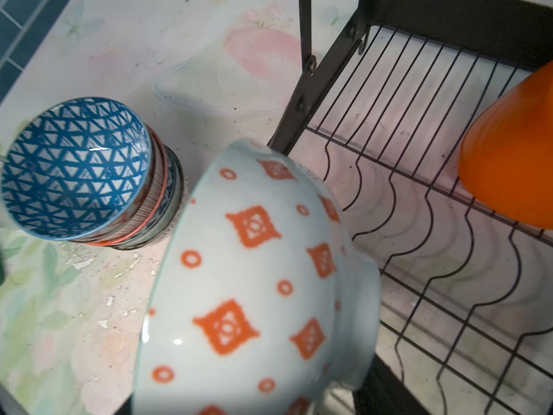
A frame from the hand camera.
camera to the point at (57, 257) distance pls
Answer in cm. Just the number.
30
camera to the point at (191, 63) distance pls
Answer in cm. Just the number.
36
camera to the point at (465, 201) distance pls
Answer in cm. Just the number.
24
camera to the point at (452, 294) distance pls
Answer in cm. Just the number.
22
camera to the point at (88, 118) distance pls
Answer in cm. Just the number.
21
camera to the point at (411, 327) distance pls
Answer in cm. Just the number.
22
